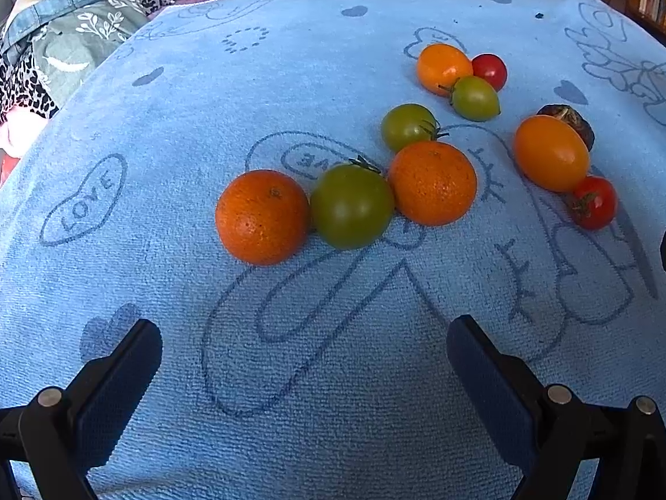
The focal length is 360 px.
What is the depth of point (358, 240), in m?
0.140
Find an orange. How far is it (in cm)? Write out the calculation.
Location: (261, 214)
Edge pixels: (214, 217), (309, 217)
Apparent span = 309 - 214 = 95 px
Real span ≈ 3.7 cm
Depth = focal length * real span / apparent span = 360 * 3.7 / 95 = 14.0 cm
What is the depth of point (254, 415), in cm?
10.9
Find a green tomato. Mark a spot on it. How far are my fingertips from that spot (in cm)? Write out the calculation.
Where the fingertips would meet: pixel (303, 312), depth ≈ 13.1 cm
Green tomato: pixel (351, 201), depth ≈ 13.6 cm
Ahead = object depth - fingertip depth = 13.6 - 13.1 = 0.5 cm
Right of the fingertips ≈ 1.8 cm
Down from the fingertips ≈ -4.2 cm
Total distance = sqrt(ahead^2 + right^2 + down^2) = sqrt(0.5^2 + 1.8^2 + (-4.2)^2) = 4.6 cm
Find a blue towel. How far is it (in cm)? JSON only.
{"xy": [306, 400], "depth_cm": 11.1}
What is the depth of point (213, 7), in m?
0.458
